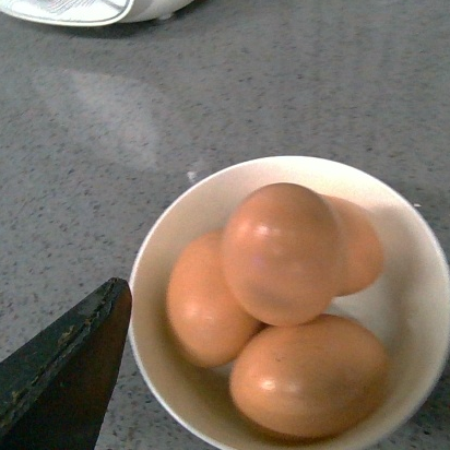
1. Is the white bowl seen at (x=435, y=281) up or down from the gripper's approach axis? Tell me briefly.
Move the gripper down.
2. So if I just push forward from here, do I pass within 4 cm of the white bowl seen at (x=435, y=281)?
nope
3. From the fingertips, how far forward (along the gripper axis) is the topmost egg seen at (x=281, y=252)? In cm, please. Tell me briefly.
About 2.8 cm along the axis.
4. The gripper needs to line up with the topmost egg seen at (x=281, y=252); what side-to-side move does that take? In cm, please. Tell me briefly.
Probably 0.2 cm left.
